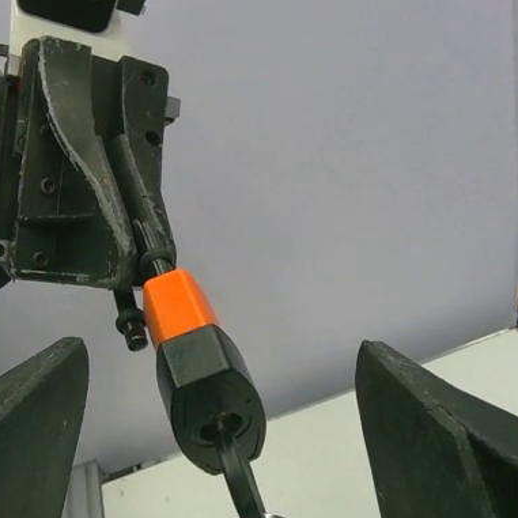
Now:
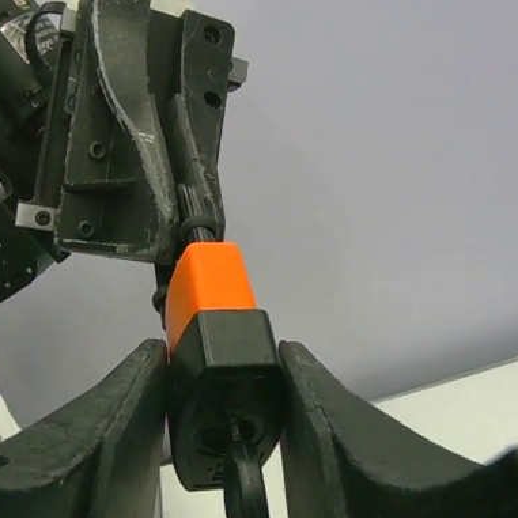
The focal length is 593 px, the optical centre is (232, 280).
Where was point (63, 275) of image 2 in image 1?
[0, 298]
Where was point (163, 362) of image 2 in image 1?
moved
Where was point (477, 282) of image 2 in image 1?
[399, 285]
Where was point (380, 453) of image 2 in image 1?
on the gripper
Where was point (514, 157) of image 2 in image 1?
[425, 166]
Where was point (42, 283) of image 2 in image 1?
out of view
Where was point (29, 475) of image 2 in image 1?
on the gripper
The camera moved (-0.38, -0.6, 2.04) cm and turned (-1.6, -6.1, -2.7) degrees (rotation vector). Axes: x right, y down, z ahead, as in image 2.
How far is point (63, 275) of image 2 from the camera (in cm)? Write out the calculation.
Match in image 1: (0, 298)
Lens distortion: small
Without the rotation = (0, 298) rotated by (1.6, 6.1, 2.7) degrees = (70, 272)
Parallax in x = 70 - 63 = 7 px, too small to triangulate
Depth ≈ 76.6 cm
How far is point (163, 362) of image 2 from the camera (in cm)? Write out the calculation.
Match in image 1: it moved, so can't triangulate
Depth ≈ 14.0 cm
